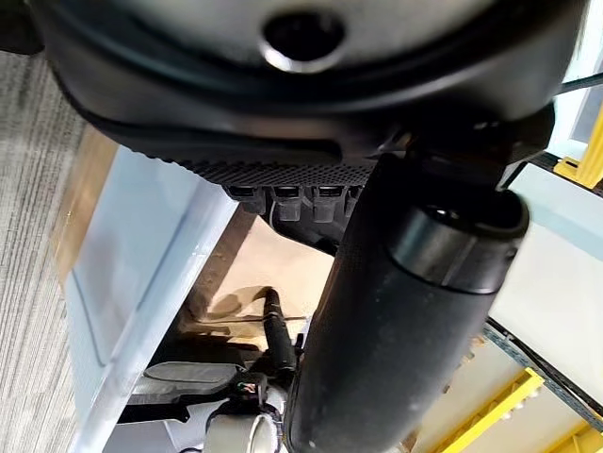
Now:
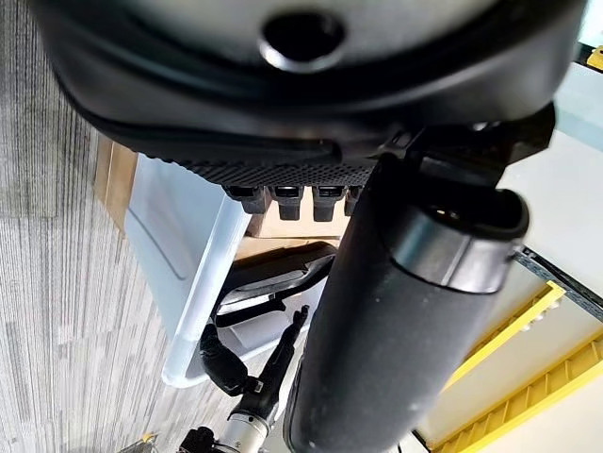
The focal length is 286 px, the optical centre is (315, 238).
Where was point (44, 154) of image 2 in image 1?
[0, 202]
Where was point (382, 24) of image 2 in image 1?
on the gripper
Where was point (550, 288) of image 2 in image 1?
[529, 375]
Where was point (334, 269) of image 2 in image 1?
on the gripper
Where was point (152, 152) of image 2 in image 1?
on the gripper
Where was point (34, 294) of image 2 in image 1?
out of view
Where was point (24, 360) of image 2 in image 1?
out of view
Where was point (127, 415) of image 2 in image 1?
out of view
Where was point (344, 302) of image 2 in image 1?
on the gripper
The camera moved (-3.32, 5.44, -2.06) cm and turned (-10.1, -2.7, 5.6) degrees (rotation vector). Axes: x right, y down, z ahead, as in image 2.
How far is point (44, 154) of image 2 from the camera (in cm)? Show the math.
In image 1: (0, 202)
Lens distortion: small
Without the rotation = (0, 202) rotated by (10.1, 2.7, -5.6) degrees = (16, 183)
Parallax in y = 183 - 154 = 29 px
Pixels from centre = 183 - 238 = -55 px
Depth = (focal length * move down - pixels from centre * move ahead) / parallax = (286 * 5.44 - (-55) * (-2.06)) / 29 = (1555.84 - 113.3) / 29 = 1442.54 / 29 = 49.7 cm
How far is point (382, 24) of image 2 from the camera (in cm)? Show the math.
In image 1: it moves with the camera, so can't triangulate
Depth ~ 3.7 cm
